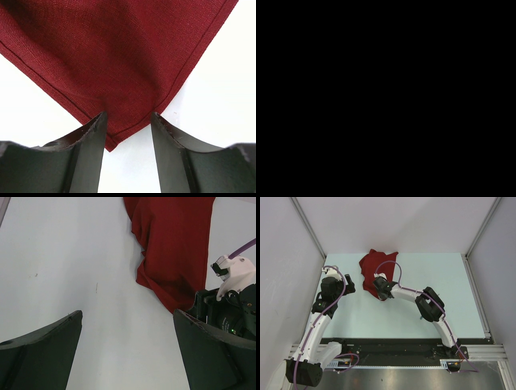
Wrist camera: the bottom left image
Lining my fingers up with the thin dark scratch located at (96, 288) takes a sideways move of 76 mm to the left.
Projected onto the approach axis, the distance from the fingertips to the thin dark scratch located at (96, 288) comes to 161 mm.
